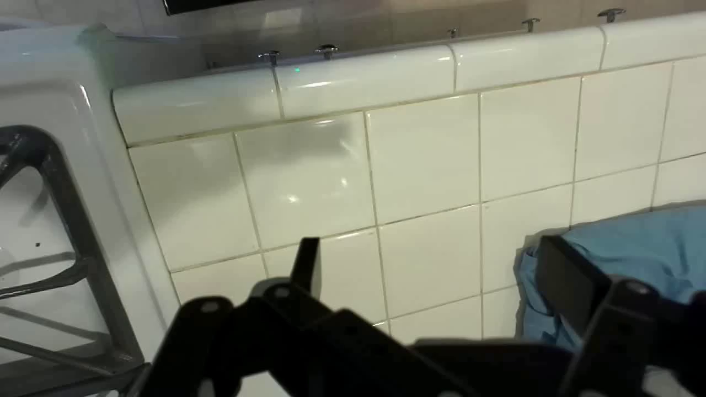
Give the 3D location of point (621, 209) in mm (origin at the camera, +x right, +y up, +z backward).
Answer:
(301, -10, -458)

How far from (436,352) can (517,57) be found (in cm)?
35.1

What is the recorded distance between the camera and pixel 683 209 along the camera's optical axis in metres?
0.46

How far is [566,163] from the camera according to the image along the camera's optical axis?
0.42 meters

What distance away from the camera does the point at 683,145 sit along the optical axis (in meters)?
0.45

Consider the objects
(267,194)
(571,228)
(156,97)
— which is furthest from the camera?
(571,228)

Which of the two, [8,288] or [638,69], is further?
[638,69]

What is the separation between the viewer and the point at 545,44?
0.38 metres

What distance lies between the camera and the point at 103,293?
1.139 ft

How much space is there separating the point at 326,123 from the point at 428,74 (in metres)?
0.10

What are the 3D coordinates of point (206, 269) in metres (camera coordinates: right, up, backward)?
(-0.135, -0.063, -0.368)

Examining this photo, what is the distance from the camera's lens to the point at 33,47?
278 millimetres

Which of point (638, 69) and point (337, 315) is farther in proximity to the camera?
point (638, 69)

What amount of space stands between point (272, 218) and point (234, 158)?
0.210ft

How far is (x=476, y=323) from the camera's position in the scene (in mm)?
464

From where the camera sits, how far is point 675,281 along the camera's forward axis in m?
0.45

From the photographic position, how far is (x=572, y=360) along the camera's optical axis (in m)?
0.08

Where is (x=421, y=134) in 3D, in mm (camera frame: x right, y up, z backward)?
(61, 61, -374)

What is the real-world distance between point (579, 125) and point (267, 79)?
1.019 feet

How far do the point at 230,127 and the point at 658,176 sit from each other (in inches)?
18.13

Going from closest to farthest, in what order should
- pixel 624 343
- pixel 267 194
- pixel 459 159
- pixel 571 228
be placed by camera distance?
pixel 624 343 → pixel 267 194 → pixel 459 159 → pixel 571 228

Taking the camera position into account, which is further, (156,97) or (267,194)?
(267,194)

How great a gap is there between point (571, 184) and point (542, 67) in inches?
5.16
